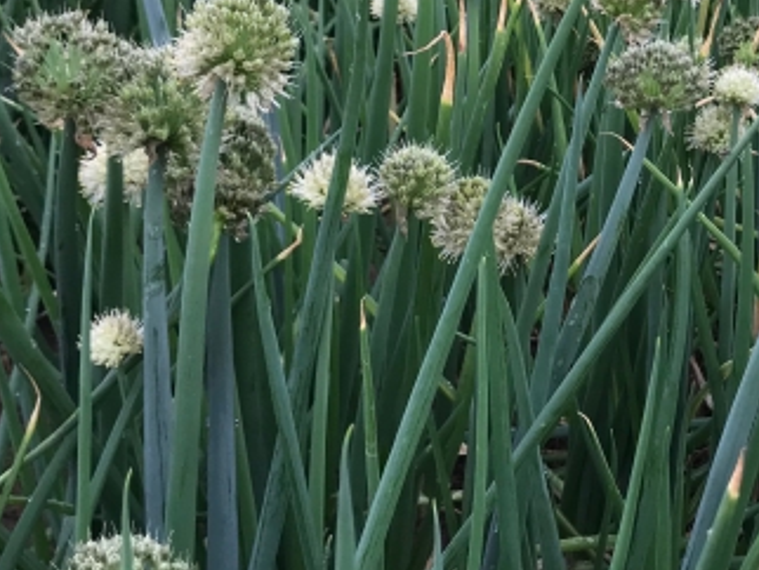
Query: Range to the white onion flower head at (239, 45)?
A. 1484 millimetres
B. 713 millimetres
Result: B.
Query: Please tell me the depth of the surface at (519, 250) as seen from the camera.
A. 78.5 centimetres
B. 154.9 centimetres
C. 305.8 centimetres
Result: A.
